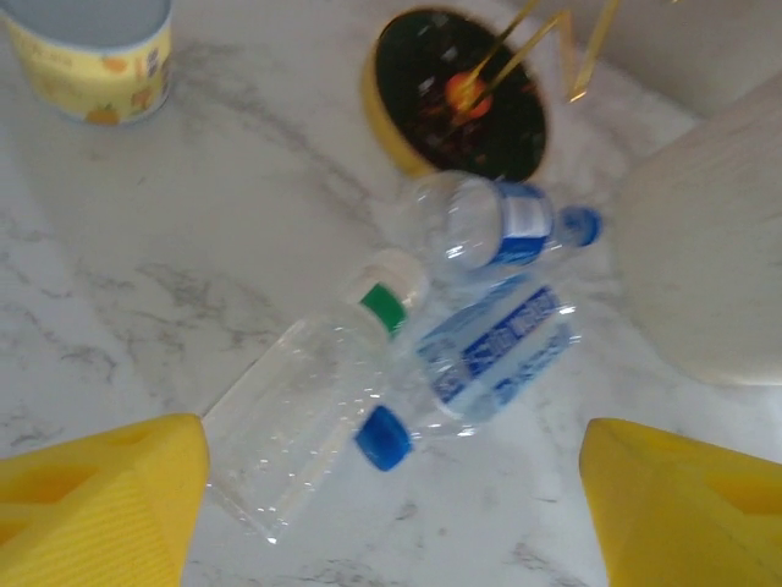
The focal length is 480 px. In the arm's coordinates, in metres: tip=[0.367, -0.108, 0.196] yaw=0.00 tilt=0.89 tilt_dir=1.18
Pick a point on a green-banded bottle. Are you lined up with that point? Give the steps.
Green-banded bottle: at (306, 416)
Where the gripper would land if lowered straight down: (269, 434)
Error right in the picture ≈ 0.016 m
Error up in the picture ≈ 0.008 m
Picture right, in the arm's axes = (cos(yaw), sin(yaw)) = (cos(0.00), sin(0.00)) = (1.000, 0.000)
Picture up, in the arm's axes = (-sin(yaw), cos(yaw)) = (0.000, 1.000)
Move = error right * picture right + error up * picture up = 0.016 * (1.000, 0.000) + 0.008 * (0.000, 1.000) = (0.016, 0.008) m
Target = tip + move = (0.367, -0.108) + (0.016, 0.008) = (0.383, -0.100) m
Length of the move = sqrt(0.016^2 + 0.008^2) = 0.018 m
Lined up (within 0.02 m)? 0.018 < 0.02, so yes
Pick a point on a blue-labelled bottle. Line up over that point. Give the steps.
Blue-labelled bottle: at (489, 361)
Where the gripper would land if lowered straight down: (269, 434)
Error right in the picture ≈ 0.115 m
Error up in the picture ≈ 0.040 m
Picture right, in the arm's axes = (cos(yaw), sin(yaw)) = (cos(0.00), sin(0.00)) = (1.000, 0.000)
Picture up, in the arm's axes = (-sin(yaw), cos(yaw)) = (0.000, 1.000)
Move = error right * picture right + error up * picture up = 0.115 * (1.000, 0.000) + 0.040 * (0.000, 1.000) = (0.115, 0.040) m
Target = tip + move = (0.367, -0.108) + (0.115, 0.040) = (0.482, -0.068) m
Length of the move = sqrt(0.115^2 + 0.040^2) = 0.122 m
Lined up already (within 0.02 m)? 0.122 >= 0.02, so no
